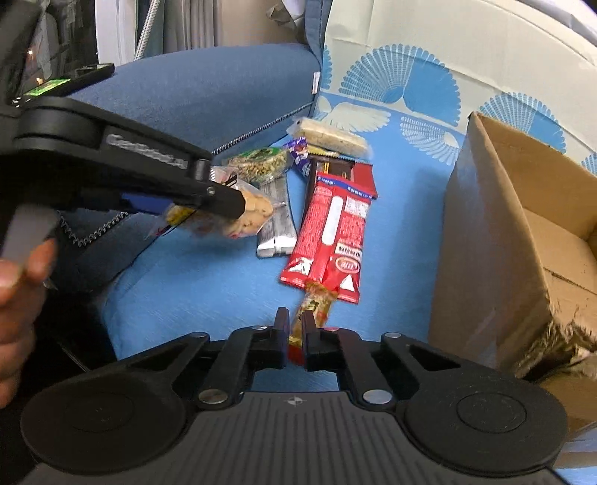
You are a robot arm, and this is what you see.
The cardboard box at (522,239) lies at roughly nine centimetres from the camera.
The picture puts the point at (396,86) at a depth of fifty-one centimetres.
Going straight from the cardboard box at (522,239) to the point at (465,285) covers seven centimetres.
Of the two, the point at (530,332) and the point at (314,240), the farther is the point at (314,240).
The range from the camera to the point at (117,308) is twenty centimetres.
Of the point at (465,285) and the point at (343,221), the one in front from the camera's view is the point at (465,285).
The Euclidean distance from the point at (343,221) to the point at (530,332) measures twenty centimetres.
